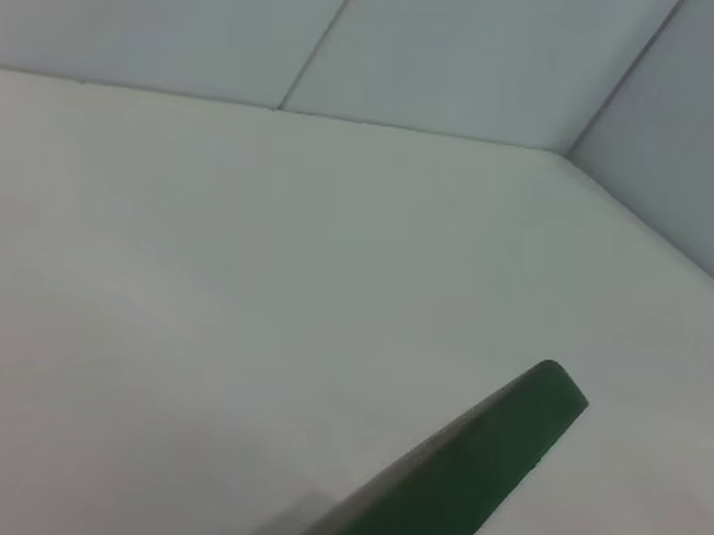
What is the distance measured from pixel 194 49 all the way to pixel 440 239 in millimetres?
163

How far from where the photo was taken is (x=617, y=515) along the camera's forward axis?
1.470 ft

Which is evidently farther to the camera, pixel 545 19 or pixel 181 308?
pixel 545 19

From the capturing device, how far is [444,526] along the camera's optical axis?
0.207 m

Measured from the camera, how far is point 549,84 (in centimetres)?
80.3

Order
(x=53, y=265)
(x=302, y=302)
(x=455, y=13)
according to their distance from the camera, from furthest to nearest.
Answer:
(x=455, y=13), (x=302, y=302), (x=53, y=265)

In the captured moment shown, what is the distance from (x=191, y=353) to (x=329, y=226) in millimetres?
163

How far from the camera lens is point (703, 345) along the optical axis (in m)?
0.701

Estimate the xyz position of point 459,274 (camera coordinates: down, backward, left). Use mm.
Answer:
(4, -563, -51)

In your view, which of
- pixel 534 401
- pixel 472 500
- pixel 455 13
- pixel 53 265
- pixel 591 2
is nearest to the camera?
pixel 472 500

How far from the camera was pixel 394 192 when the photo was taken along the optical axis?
60.4cm

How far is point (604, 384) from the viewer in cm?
55.4

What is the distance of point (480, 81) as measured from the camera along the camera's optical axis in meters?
0.727

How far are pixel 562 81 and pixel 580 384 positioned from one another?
340mm

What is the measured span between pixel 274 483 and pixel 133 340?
0.064m

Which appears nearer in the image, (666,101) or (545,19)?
(545,19)

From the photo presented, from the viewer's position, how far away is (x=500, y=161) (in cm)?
78.7

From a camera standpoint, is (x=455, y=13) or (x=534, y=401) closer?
(x=534, y=401)

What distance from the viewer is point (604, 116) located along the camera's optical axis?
90.5cm

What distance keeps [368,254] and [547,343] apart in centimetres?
10.5

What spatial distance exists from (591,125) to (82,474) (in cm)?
69.1

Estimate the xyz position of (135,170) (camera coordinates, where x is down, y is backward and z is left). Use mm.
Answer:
(-39, -450, 88)

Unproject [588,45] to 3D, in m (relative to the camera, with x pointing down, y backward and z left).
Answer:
(-0.158, -0.801, -0.164)
